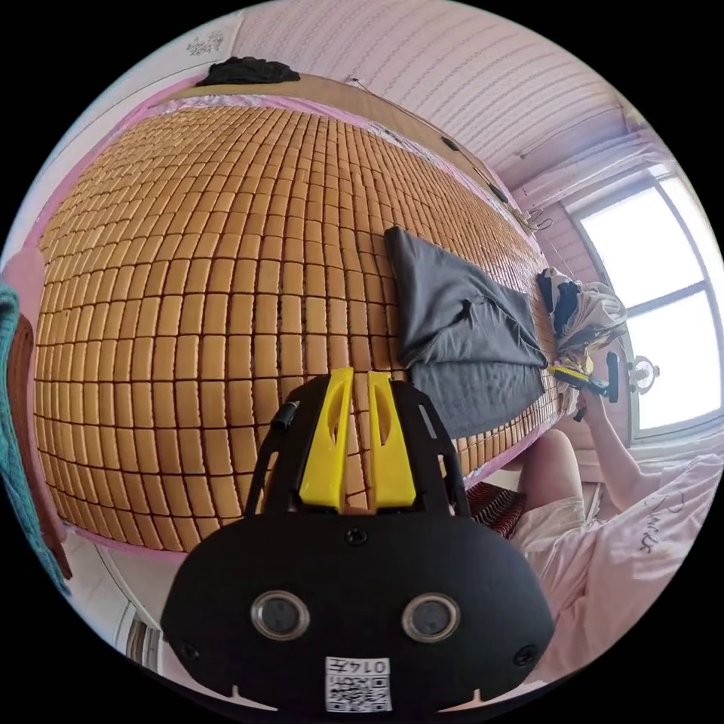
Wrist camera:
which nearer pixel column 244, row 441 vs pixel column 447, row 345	pixel column 244, row 441
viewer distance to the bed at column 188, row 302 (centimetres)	14.9
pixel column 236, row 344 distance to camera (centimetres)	16.7
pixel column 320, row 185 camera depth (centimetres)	24.1
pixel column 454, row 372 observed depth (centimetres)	28.3
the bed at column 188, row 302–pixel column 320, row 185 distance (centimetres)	25.0
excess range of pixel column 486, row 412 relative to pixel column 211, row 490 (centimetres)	17.3
